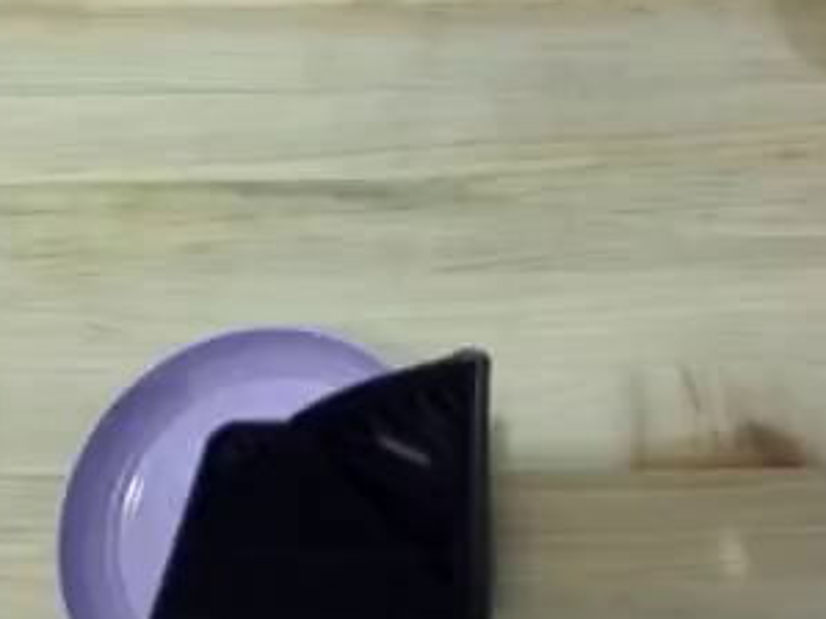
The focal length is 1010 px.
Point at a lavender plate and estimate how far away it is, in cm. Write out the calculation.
Location: (255, 374)
Opposite edges: (67, 608), (295, 330)
Apparent size = √((295 - 67)² + (608 - 330)²) = 360 px
True size ≈ 14.9 cm
Distance = focal length × true size / apparent size = 1010 × 14.9 / 360 = 41.8 cm
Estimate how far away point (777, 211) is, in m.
0.480
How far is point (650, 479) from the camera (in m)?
0.450
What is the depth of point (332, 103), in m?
0.502
